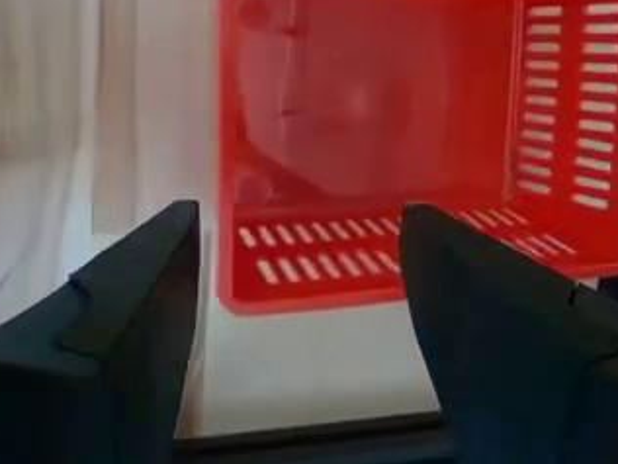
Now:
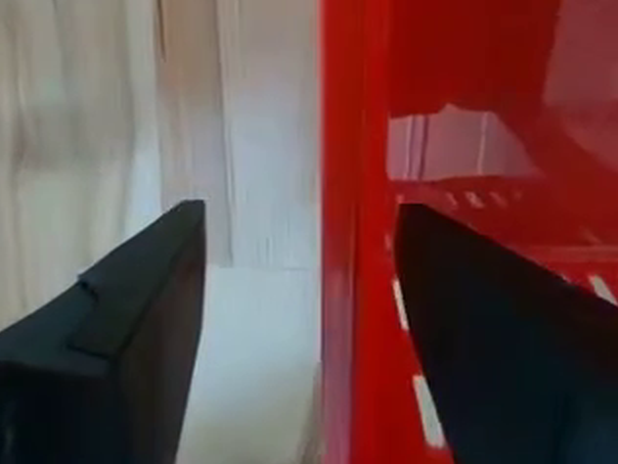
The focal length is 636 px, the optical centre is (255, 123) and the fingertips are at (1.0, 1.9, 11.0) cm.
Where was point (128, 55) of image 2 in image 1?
[79, 88]
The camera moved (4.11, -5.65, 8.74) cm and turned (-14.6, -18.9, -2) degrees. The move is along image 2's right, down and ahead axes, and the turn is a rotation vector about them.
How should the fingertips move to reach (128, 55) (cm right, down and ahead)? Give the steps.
Match in image 1: (79, 88)
Lens distortion: small
With the camera's turn undone = (79, 88) rotated by (14.6, 18.9, 2) degrees = (295, -80)
Disparity in x = 295 - 128 = 167 px
Pixels from centre = 295 - 255 = 40 px
Depth = (focal length × move right - pixels from centre × move ahead) / disparity = (636 × 4.11 - 40 × 8.74) / 167 = (2613.96 - 349.6) / 167 = 2264.36 / 167 = 13.6 cm
Right of the camera = (x - centre x) × depth / focal length = (128 - 255) × 13.6 / 636 = -2.7 cm
Down from the camera = (y - centre y) × depth / focal length = (55 - 123) × 13.6 / 636 = -1.5 cm
From the fingertips = (right, down, depth) - fingertips = (-2.7, -1.5, 13.6) - (1.0, 1.9, 11.0) = (-3.7, -3.4, 2.6) cm
Is that point where the fingertips would close? no
